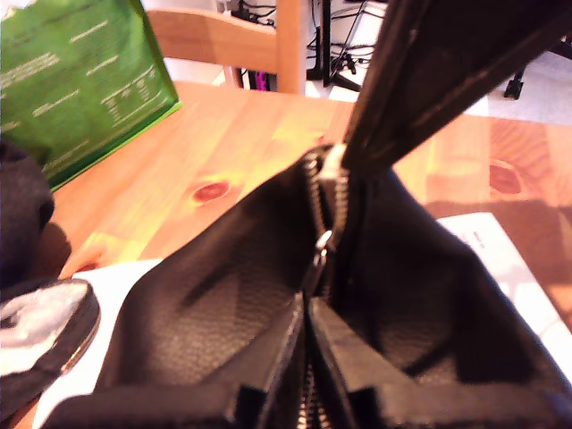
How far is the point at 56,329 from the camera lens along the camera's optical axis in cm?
24.3

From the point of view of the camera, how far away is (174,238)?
304 millimetres

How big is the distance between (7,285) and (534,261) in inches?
13.11

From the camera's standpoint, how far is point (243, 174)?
348mm

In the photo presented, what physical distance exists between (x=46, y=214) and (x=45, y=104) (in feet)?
0.320

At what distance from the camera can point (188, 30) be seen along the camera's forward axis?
0.511m

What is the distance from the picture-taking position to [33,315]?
240 millimetres

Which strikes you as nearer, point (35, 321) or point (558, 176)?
point (35, 321)

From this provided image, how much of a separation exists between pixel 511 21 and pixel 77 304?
261 millimetres

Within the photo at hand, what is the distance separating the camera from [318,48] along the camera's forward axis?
3.221 feet

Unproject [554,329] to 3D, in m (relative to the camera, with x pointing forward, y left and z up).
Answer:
(0.237, -0.153, -0.064)

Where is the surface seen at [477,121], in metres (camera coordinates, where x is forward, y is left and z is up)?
(0.374, -0.171, 0.090)

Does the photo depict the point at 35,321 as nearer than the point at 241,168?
Yes

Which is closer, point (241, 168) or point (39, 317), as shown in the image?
point (39, 317)

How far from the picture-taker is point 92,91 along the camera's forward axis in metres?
0.331

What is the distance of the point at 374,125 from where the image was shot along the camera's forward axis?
100mm

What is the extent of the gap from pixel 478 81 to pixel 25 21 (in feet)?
0.995
